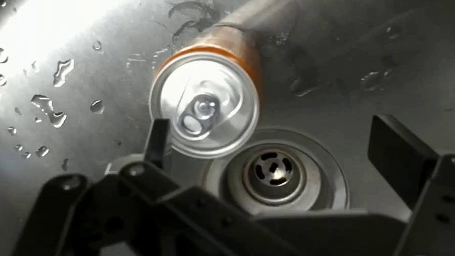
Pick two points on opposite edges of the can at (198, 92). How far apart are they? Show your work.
Actual size ≈ 5.3 cm
Edge pixels: (150, 92), (258, 92)
Size in pixels = 258 - 150 = 108 px
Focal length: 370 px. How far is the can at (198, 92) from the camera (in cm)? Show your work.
Distance from the camera = focal length · actual size / size in pixels = 370 · 5.3 / 108 = 18.2 cm
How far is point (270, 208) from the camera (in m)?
0.330
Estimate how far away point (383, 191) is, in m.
0.283
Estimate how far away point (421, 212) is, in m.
0.089
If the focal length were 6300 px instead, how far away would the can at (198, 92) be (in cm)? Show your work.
Distance from the camera = focal length · actual size / size in pixels = 6300 · 5.3 / 108 = 309.2 cm
